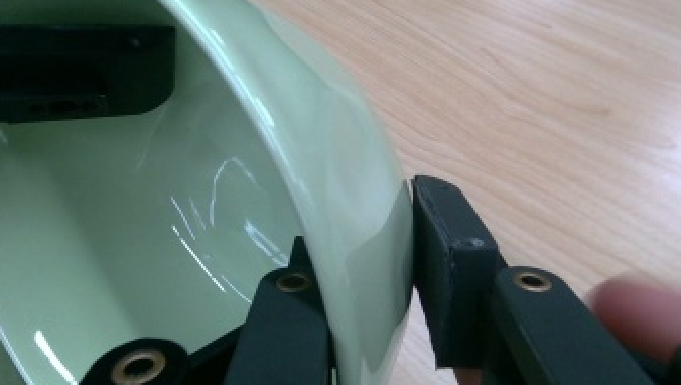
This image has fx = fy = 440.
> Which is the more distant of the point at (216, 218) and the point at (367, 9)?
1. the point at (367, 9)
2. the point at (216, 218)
1
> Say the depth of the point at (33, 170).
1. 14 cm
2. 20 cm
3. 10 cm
1
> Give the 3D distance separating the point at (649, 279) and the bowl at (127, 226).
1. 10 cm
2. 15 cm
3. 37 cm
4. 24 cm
4
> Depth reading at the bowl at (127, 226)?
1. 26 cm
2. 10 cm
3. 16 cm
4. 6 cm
3
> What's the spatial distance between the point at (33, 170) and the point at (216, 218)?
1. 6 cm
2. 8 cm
1
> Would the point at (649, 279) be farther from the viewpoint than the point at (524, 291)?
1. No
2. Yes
2
